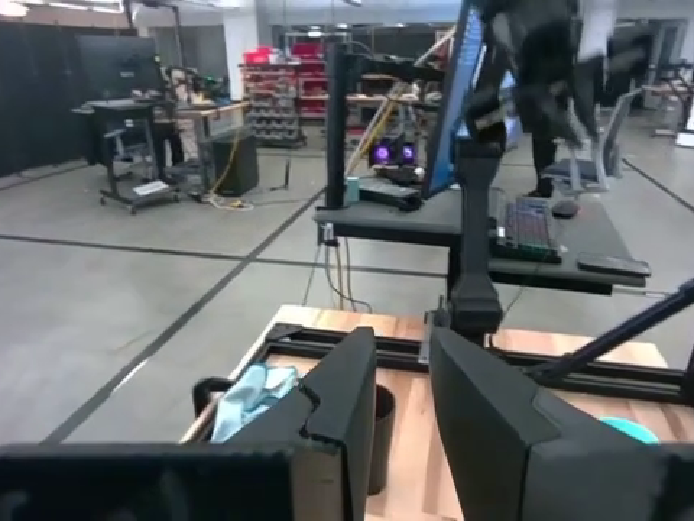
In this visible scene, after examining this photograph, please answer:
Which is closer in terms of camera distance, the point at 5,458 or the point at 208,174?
the point at 5,458

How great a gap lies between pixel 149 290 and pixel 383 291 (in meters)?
1.461

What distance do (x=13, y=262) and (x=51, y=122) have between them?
8.059 ft

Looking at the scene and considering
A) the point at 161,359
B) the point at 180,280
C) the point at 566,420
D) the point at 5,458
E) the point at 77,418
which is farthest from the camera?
the point at 180,280

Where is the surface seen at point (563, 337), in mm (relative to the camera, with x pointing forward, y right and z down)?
(891, 419, 150)

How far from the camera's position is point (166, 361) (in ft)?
7.423

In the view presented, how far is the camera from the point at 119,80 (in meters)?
4.630

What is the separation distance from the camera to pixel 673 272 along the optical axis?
2.791 metres

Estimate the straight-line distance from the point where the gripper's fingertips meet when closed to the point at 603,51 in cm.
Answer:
45.7

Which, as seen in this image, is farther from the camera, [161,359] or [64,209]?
[64,209]

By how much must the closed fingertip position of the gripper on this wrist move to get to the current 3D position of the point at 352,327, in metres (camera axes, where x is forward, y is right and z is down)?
(0.843, -0.002, 0.116)

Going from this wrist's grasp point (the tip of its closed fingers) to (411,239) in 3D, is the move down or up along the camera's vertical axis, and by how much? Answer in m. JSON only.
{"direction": "up", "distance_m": 0.070}

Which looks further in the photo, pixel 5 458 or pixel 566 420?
pixel 566 420

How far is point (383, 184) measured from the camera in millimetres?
1288

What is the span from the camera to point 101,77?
15.049ft

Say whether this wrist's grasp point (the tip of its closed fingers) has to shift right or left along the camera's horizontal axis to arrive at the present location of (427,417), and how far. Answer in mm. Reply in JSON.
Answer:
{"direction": "right", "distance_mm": 112}

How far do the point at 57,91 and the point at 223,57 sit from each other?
181.2cm

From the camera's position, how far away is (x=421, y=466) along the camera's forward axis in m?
0.636

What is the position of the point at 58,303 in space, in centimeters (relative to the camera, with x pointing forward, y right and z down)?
(281.3, -171.4, 25.4)

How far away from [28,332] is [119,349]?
59.9 cm

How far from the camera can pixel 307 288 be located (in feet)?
9.566

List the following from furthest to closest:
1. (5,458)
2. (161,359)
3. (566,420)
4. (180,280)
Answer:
(180,280)
(161,359)
(566,420)
(5,458)

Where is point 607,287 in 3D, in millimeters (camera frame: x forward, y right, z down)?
(1005, 574, 59)

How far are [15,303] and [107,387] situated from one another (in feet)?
3.984

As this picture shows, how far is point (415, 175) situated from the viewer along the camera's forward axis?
1298 millimetres

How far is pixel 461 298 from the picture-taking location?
745 mm

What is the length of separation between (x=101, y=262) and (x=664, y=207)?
4497mm
